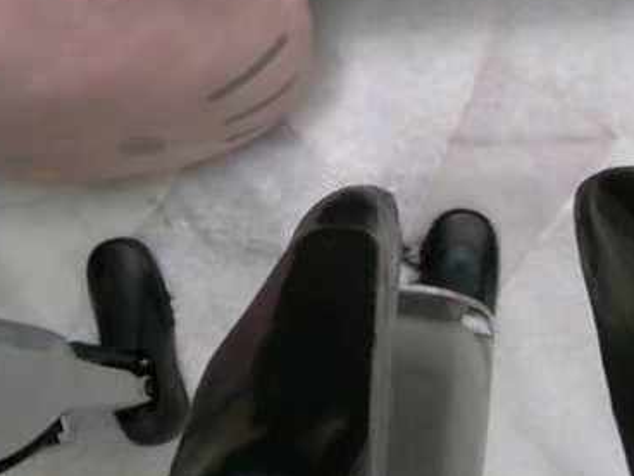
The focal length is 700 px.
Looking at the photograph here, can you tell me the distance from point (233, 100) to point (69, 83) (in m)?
0.128

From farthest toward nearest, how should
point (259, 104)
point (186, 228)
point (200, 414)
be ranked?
1. point (186, 228)
2. point (259, 104)
3. point (200, 414)

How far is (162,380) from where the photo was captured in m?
0.631

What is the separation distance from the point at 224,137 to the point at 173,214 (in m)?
0.122

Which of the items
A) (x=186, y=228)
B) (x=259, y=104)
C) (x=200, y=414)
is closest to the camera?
(x=200, y=414)

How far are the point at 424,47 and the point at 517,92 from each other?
91 millimetres

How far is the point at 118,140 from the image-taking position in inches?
20.78

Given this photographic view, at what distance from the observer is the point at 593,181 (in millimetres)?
91

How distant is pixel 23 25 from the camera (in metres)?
0.394

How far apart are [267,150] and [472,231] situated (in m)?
0.195

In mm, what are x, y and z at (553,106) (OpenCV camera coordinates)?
(207, -115, 588)

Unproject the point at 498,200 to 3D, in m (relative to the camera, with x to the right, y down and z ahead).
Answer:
(0.160, -0.033, 0.604)

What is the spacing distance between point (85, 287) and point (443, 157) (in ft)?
1.157

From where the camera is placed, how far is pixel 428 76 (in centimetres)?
60.2

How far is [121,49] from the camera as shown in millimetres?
422

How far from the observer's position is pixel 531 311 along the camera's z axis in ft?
1.993

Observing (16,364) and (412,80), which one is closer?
(16,364)

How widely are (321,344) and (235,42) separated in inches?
17.30

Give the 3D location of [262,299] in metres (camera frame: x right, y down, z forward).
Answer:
(-0.005, 0.006, 0.071)

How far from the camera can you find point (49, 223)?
2.224 feet

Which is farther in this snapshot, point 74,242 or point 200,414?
point 74,242

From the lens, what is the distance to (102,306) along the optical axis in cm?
63.2

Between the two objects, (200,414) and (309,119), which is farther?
(309,119)
